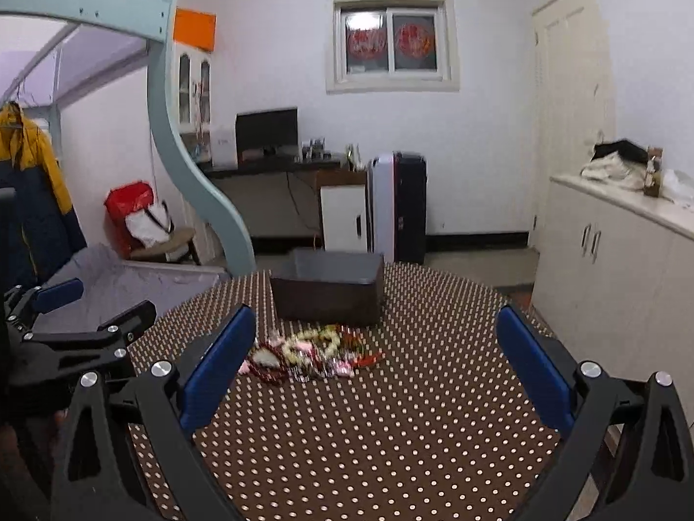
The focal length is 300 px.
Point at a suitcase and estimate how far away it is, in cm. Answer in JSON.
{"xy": [395, 176], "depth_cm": 176.5}
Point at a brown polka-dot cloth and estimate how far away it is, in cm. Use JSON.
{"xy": [433, 441], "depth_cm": 20.2}
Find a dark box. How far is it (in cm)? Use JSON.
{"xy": [327, 286], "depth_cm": 36.0}
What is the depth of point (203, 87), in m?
1.971
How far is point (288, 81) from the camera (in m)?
2.110
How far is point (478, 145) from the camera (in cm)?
222.3
